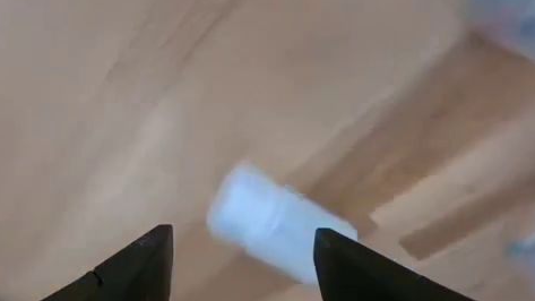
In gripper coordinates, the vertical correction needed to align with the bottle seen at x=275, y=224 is 2.8 cm down.
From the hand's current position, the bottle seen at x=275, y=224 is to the right.
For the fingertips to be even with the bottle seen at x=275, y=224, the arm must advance 7.1 cm.
